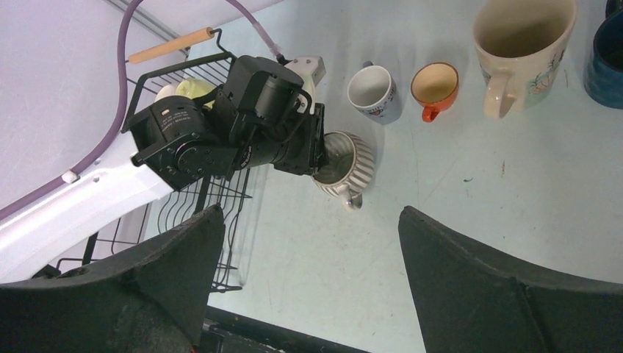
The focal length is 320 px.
1. If you listed the objects in the order a Hebrew reader scans a line, which comes first, the tan cup at (522, 29) or the white cup at (372, 92)?
the tan cup
2. Which side of the photo is the tan cup at (522, 29) on, left or right?
right
3. Sliding a ruler held flat across the picture from its top edge downward, which of the tan cup at (522, 29) or the white cup at (372, 92) does the ruler reach first?
the tan cup
4. Moving the orange cup at (436, 79) the least distance sideways to touch a side border, which border, right or left, would it touch?
right
